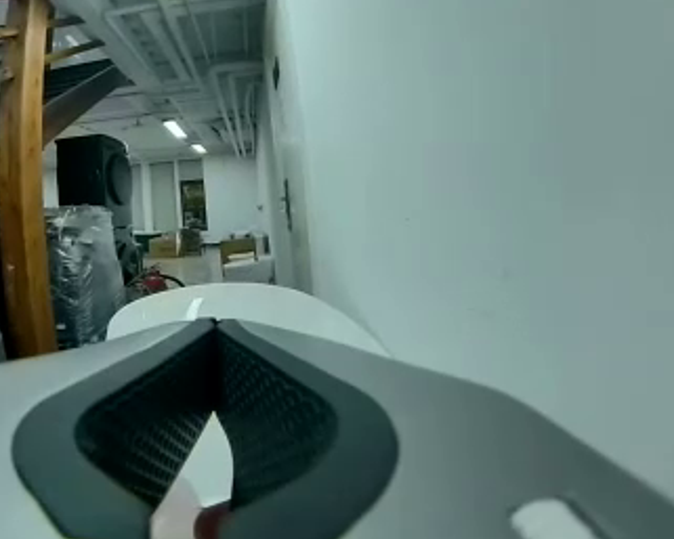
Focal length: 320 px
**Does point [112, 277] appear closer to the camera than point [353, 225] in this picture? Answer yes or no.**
no

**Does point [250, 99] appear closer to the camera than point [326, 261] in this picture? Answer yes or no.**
no

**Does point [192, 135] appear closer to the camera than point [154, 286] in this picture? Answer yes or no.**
no

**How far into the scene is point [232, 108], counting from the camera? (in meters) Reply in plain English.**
It's about 3.04 m away.

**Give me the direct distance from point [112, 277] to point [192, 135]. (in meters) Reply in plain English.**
It comes to 2.16 m.

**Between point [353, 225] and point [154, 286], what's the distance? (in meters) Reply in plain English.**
About 2.13 m apart.

